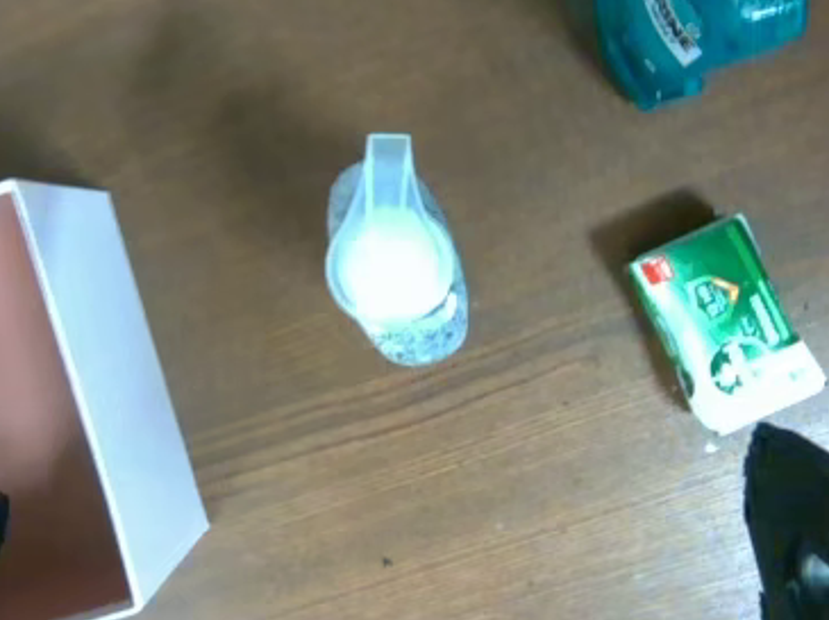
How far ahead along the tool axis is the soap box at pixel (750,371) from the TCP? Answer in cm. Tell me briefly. 19.7 cm.
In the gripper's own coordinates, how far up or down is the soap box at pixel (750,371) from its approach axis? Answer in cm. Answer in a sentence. It's 12.9 cm down.
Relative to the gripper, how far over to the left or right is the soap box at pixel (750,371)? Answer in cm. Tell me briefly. About 18.5 cm right, I think.
